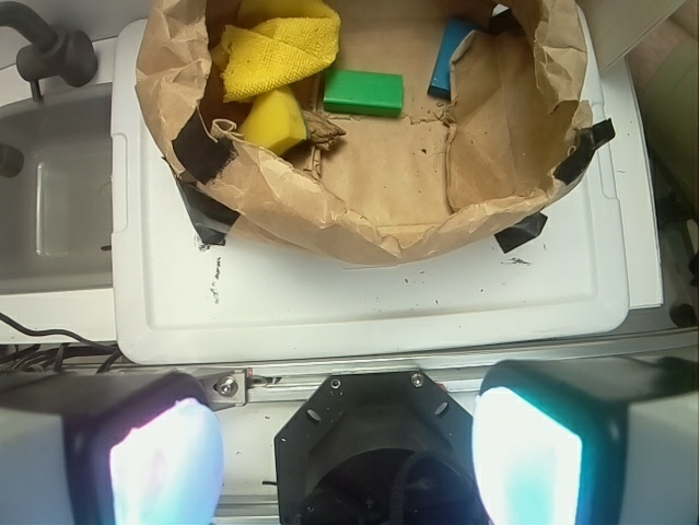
What's nearer the camera in this picture, the spot at 168,33 or the spot at 301,399? Answer: The spot at 168,33
Do you think the spot at 508,152 or the spot at 253,27 is closer to the camera? Answer: The spot at 253,27
How distant is the spot at 602,350 from the spot at 253,27? Answer: 36.1 cm
Depth estimate for the spot at 494,281, please. Answer: 28.0 cm
How far does the spot at 513,337 lie from the point of view of this shot? Answer: 27.6 cm
